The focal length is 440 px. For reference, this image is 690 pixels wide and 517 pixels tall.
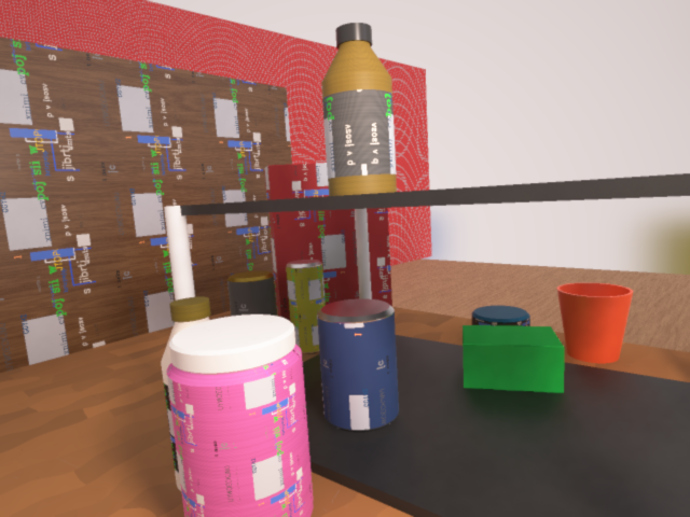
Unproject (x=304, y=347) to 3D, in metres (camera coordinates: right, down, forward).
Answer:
(-0.059, 0.129, 0.634)

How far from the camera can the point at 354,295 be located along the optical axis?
0.71 metres

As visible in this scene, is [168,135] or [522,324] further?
[168,135]

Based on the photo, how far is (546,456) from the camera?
35.1 cm

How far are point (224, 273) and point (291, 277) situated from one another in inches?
13.27

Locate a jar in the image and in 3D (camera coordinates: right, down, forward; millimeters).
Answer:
(240, 418), at (-62, 95, 260)

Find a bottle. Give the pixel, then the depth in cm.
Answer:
(358, 116), 34.4 cm

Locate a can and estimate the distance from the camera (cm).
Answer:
(305, 302), 62.3 cm

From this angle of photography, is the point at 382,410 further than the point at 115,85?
No

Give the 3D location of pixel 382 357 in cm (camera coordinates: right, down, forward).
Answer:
(3.4, 8.9, 39.5)

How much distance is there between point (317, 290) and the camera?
2.062 ft

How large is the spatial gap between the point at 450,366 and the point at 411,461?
20.2 centimetres

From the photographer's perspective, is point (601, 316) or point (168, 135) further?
point (168, 135)

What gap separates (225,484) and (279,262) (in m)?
0.43

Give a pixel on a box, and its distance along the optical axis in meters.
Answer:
(512, 359), 0.460 meters

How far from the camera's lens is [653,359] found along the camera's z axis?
0.55 m

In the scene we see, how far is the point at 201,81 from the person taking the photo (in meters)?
0.85

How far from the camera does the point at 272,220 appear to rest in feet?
2.21

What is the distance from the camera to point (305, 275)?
618 millimetres

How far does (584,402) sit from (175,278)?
0.42 meters

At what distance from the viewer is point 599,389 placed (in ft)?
1.50
